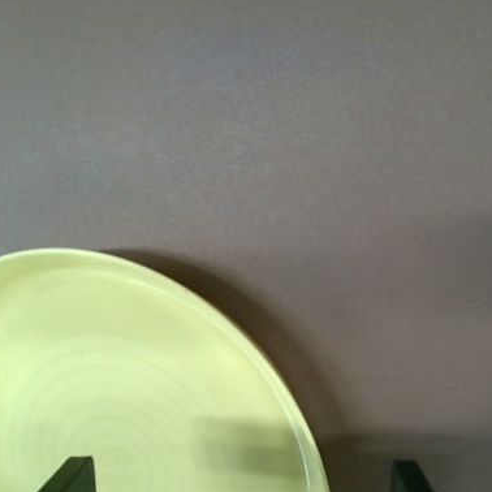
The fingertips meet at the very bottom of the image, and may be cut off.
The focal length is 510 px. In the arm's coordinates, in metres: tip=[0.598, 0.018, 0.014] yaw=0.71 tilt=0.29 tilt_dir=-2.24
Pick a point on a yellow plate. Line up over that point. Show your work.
Yellow plate: at (51, 355)
Going straight down, the gripper lands at: (261, 454)
Error right in the image ≈ -0.084 m
Error up in the image ≈ 0.030 m
Image right, in the arm's axes = (cos(yaw), sin(yaw)) = (cos(0.71), sin(0.71)) = (0.758, 0.652)
Image up, in the arm's axes = (-sin(yaw), cos(yaw)) = (-0.652, 0.758)
Move = error right × image right + error up × image up = -0.084 × (0.758, 0.652) + 0.030 × (-0.652, 0.758) = (-0.083, -0.032) m
Target = tip + move = (0.598, 0.018) + (-0.083, -0.032) = (0.515, -0.014) m
Distance to move = √((-0.083)² + (-0.032)²) = 0.089 m
Lined up before moving (within 0.02 m)? 0.089 ≥ 0.02, so no
